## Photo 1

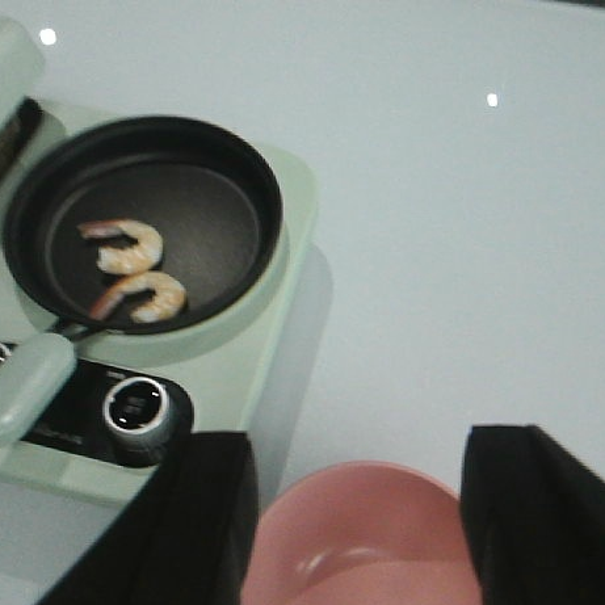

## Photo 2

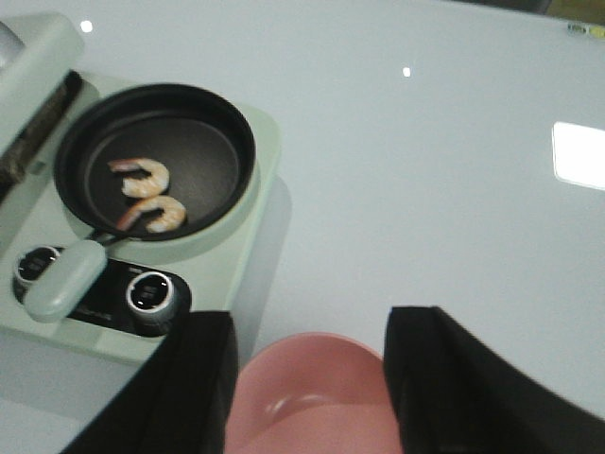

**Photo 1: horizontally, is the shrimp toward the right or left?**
Left

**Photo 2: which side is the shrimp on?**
Left

